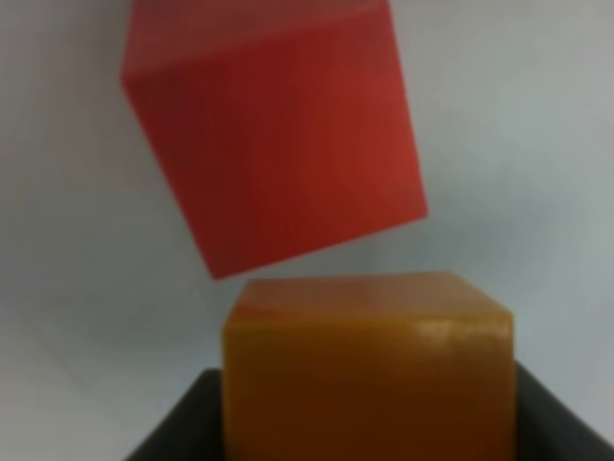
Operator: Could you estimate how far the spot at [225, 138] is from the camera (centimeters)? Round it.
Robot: 11
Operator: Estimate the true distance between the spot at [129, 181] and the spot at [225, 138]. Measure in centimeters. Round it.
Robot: 5
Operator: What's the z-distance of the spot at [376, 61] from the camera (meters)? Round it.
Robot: 0.11
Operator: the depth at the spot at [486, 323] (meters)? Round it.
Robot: 0.10
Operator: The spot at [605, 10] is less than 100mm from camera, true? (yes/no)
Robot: No
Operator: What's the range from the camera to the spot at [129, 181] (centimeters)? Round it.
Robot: 16
